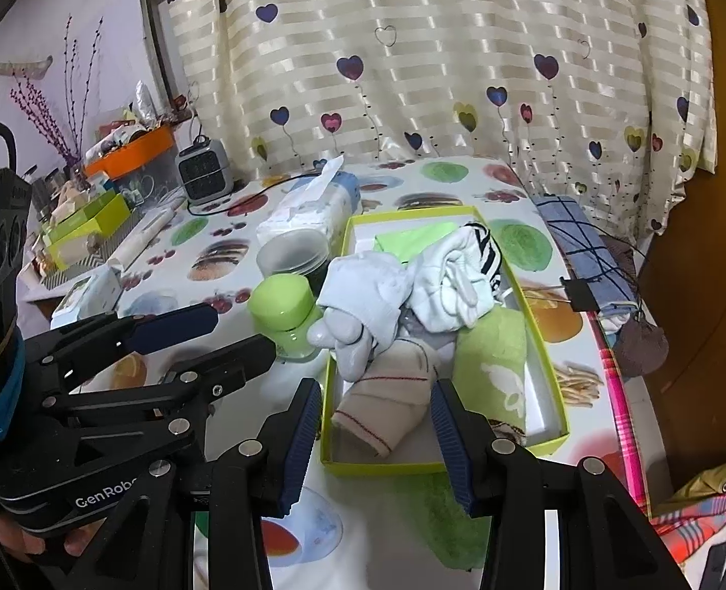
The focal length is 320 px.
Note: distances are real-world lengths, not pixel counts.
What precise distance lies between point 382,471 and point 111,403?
0.147 metres

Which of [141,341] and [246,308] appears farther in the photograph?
[246,308]

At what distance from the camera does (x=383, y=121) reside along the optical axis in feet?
2.204

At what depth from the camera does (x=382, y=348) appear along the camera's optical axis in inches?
7.83

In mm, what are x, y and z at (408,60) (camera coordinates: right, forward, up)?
(93, 538, 512)

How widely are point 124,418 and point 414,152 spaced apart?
2.468ft

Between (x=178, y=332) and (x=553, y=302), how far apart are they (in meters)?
0.307

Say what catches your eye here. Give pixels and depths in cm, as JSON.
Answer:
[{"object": "shallow lime-green box", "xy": [538, 346], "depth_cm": 19.8}, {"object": "green towel", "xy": [493, 369], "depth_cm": 18.2}, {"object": "lime-lidded jar", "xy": [283, 310], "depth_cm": 22.3}]

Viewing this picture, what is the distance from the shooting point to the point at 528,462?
6.5cm

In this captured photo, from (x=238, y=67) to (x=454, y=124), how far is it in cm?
53.6

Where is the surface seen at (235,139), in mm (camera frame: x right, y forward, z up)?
(-321, 677, 392)

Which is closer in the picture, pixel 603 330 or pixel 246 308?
pixel 603 330

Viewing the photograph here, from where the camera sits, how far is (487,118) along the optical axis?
1.941ft

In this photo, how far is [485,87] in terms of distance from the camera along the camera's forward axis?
534mm

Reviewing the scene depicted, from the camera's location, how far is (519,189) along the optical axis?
0.437 metres

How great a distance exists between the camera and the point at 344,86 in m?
0.621

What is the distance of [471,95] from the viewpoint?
0.569 m

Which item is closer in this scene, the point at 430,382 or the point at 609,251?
the point at 430,382
